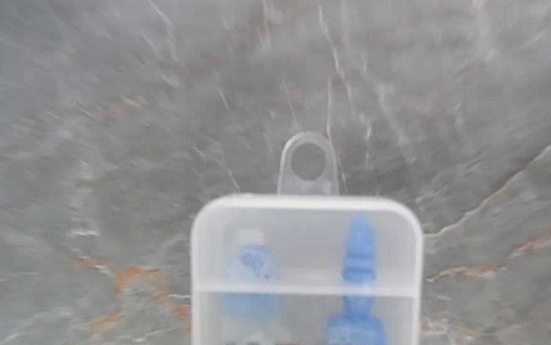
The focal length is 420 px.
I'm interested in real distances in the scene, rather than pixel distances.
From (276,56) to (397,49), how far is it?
0.123ft

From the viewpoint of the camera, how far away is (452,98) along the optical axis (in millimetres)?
132

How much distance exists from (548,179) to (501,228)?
0.020 m

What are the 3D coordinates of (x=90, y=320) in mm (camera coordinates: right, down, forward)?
(-59, 45, 136)

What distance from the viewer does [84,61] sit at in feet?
0.462

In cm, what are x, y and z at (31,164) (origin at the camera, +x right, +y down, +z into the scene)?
(-7.6, -0.1, 14.0)

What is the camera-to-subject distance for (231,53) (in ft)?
0.452

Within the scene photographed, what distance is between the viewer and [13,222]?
13.9 centimetres

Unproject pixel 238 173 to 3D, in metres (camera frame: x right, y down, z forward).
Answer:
(-0.011, 0.001, 0.135)

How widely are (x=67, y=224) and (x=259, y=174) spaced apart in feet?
0.207

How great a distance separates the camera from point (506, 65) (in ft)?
0.431

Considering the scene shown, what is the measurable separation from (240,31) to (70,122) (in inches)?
2.33

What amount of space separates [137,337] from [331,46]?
10.5cm

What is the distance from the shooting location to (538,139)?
0.129 m

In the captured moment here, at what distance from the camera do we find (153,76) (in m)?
0.139

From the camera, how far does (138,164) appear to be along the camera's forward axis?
5.42 inches

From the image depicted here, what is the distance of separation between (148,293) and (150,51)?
0.071 metres

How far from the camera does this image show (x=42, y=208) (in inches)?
5.47
